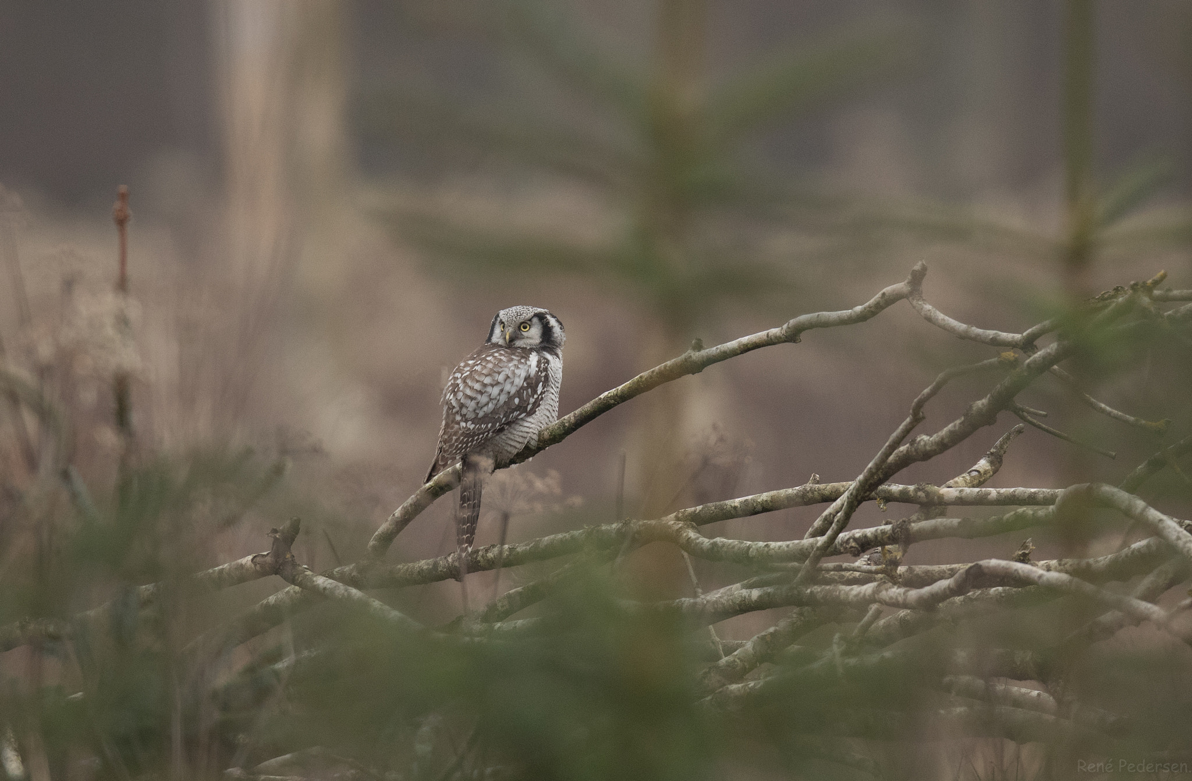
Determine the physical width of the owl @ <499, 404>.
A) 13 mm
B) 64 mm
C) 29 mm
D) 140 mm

D

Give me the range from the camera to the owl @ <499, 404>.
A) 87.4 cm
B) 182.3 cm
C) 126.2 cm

B

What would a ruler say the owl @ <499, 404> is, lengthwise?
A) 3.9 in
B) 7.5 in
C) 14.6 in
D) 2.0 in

C

